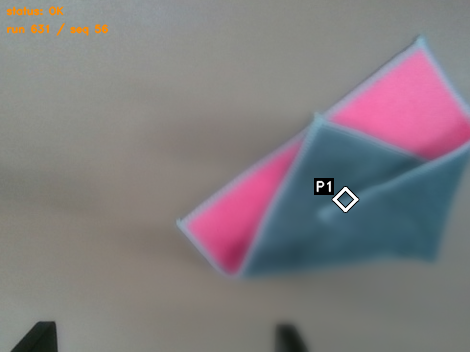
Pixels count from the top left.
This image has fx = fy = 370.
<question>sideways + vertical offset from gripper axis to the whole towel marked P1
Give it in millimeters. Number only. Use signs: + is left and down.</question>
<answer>-137, -40</answer>
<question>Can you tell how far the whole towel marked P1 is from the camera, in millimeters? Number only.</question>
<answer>305</answer>
